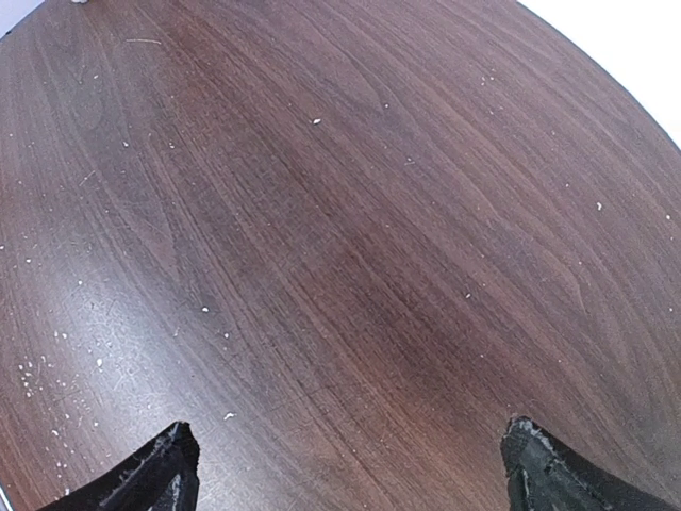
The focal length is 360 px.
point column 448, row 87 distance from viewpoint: 26.0 cm
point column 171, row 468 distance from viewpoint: 7.6 cm
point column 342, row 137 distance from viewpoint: 24.5 cm
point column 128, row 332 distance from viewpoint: 20.6 cm
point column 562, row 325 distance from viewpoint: 20.5 cm
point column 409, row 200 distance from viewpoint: 23.0 cm
